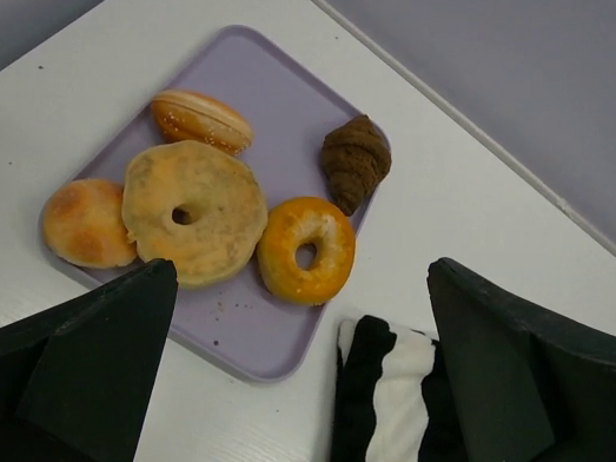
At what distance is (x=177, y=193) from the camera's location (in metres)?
0.324

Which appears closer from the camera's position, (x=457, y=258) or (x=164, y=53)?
(x=164, y=53)

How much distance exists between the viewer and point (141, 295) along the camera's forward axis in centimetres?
12.5

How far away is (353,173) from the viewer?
1.434 feet

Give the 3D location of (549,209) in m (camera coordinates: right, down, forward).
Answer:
(0.337, -0.030, 0.630)

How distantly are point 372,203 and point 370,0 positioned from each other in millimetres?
277

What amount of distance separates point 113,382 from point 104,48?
37.4 cm

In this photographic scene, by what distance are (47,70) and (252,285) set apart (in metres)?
0.239

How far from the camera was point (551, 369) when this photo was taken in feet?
0.246

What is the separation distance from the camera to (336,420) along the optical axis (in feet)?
1.186

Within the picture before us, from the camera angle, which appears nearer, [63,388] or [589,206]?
[63,388]

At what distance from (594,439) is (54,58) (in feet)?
1.419

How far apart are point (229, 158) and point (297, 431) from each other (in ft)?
0.709

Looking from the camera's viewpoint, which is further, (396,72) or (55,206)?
(396,72)

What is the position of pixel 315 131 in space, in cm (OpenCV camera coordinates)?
(0.8, -10.4, 47.8)

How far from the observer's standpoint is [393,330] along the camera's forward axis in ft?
1.308

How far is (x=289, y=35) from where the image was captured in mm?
520

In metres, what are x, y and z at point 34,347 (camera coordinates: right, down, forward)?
(-0.048, 0.020, 0.082)

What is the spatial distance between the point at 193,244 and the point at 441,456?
0.895 ft

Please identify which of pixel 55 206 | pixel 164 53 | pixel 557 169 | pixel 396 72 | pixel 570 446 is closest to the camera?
pixel 570 446

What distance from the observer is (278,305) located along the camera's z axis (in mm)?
382

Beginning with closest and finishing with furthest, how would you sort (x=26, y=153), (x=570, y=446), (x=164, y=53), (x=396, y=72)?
(x=570, y=446) → (x=26, y=153) → (x=164, y=53) → (x=396, y=72)

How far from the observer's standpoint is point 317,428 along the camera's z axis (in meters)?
0.363
